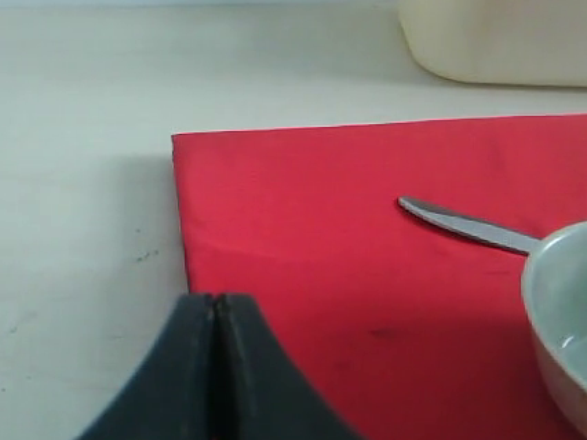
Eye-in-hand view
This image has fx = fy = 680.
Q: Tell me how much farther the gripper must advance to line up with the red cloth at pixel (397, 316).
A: About 6.9 inches, forward only.
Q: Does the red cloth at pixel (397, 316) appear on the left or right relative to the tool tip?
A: Looks like right.
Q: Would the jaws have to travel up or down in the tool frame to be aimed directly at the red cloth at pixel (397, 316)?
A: Go down.
